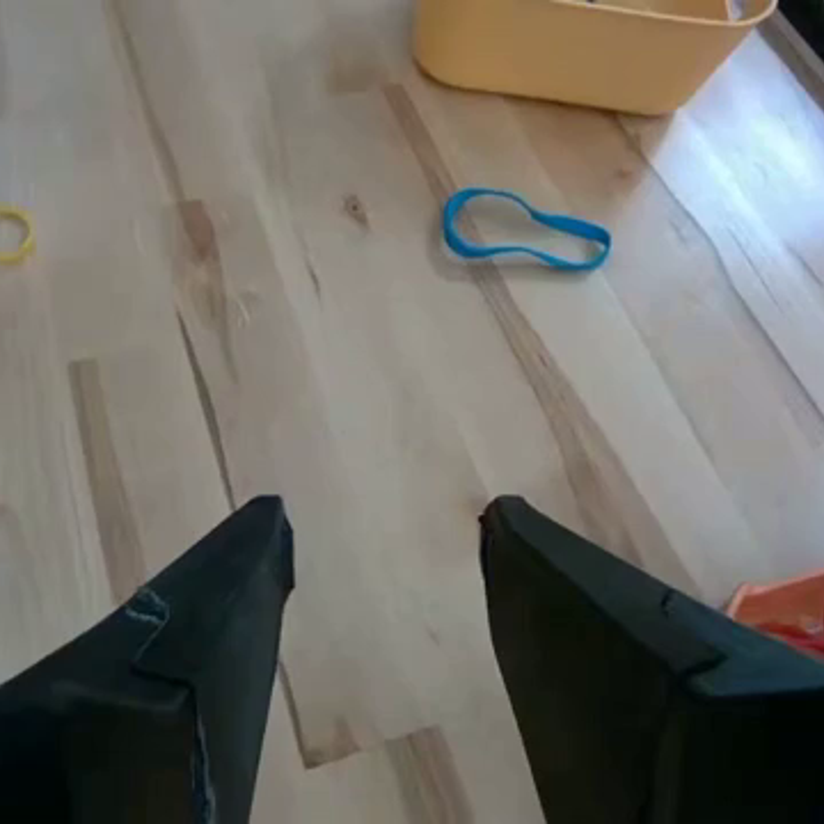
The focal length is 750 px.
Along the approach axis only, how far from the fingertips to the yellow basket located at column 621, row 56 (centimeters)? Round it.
Still 26 centimeters.

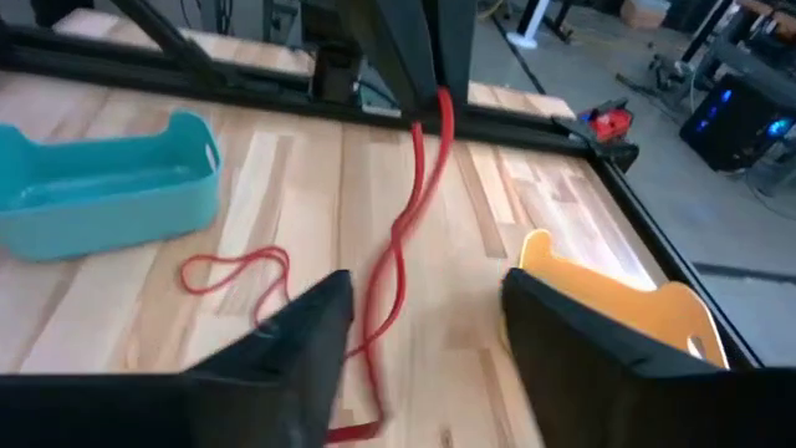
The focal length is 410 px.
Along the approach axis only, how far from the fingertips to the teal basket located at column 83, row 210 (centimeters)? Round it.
Still 15 centimeters.

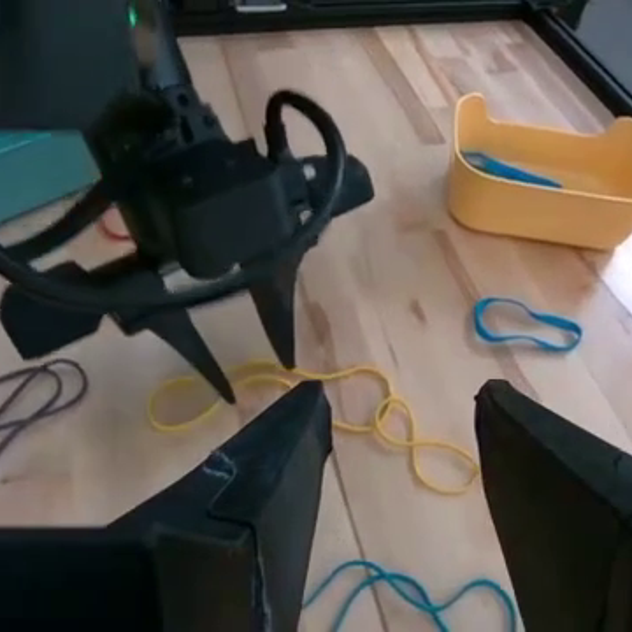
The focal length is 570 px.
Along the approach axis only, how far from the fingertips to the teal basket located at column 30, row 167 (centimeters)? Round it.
Still 28 centimeters.

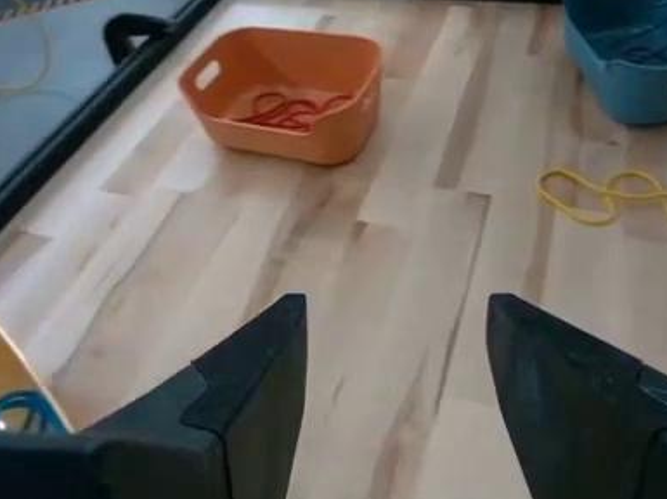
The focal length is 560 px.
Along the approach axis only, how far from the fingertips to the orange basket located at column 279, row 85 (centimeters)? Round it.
Still 42 centimeters.

